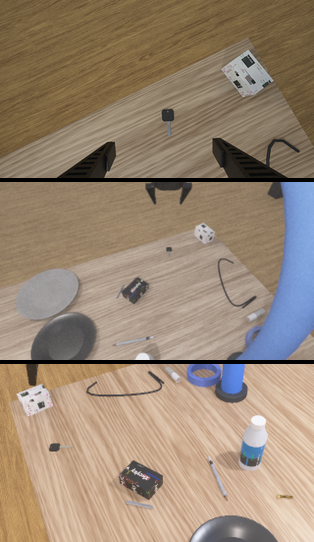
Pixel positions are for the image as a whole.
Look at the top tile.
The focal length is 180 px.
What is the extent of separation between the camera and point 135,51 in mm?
1138

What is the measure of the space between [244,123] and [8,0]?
1614 millimetres

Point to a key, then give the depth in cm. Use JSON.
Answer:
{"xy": [167, 118], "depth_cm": 37.4}

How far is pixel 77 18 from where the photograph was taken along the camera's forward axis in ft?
3.881

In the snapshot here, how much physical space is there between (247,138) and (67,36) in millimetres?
1200

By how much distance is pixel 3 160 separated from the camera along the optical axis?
0.374m

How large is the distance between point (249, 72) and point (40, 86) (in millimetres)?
1206

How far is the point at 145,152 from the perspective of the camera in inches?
14.48

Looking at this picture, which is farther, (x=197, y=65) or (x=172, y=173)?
(x=197, y=65)

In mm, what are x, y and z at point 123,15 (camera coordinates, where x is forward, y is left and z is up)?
(1176, 222, 487)

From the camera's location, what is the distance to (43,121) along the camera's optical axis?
1.090 m

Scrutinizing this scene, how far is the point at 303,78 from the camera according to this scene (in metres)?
1.083

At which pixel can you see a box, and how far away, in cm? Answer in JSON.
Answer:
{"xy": [247, 74], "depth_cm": 33.4}

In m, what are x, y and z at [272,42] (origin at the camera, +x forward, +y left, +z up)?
(1.121, -0.726, 0.291)

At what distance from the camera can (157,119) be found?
377mm

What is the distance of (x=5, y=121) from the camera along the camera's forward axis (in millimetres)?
1097

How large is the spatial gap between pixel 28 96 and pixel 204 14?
1.239m

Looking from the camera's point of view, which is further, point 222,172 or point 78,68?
point 78,68

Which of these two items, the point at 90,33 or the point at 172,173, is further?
the point at 90,33
